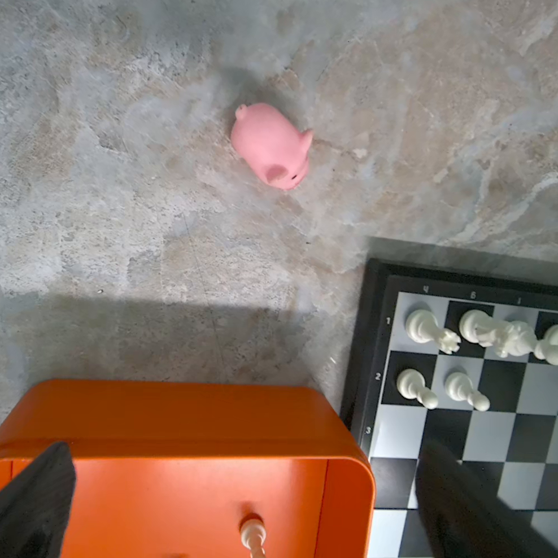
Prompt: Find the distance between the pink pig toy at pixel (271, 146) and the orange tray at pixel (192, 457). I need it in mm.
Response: 137 millimetres

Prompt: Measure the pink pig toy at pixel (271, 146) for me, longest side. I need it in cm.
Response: 4.2 centimetres

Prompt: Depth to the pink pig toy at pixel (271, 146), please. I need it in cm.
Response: 18.8 centimetres

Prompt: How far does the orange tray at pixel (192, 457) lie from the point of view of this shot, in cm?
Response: 16.4 centimetres

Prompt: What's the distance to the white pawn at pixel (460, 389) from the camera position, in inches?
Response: 8.9 inches

